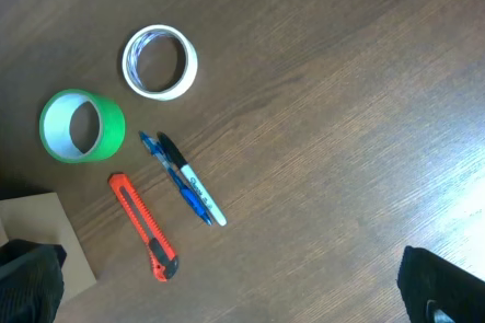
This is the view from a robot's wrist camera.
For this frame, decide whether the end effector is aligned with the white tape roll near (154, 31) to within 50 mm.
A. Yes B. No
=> B.
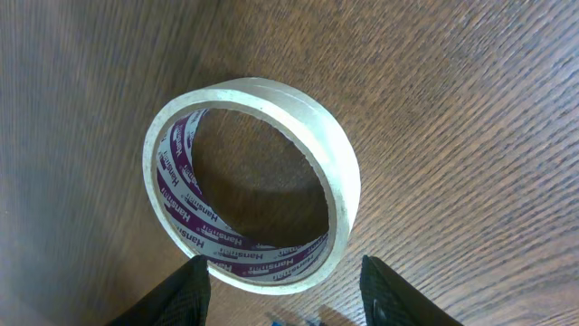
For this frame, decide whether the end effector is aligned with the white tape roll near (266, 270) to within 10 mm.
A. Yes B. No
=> B.
